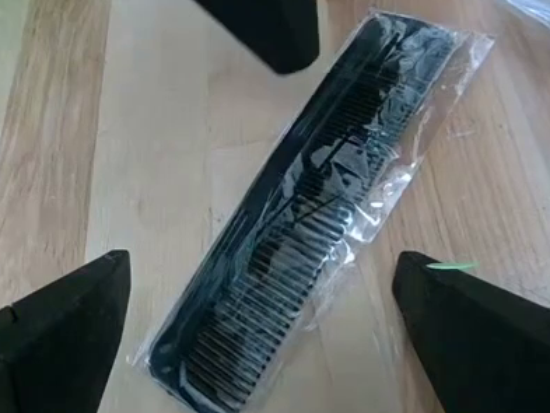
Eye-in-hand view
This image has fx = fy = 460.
> Estimate the camera's range to the comb seen at (314,212). Report lengths in cm. No need to be exact.
13
> Point (288,385): less than 5.8 centimeters from camera?
No.
> How far away from the viewer does point (517,377) sit? Report lengths in cm. No need to be exact.
7
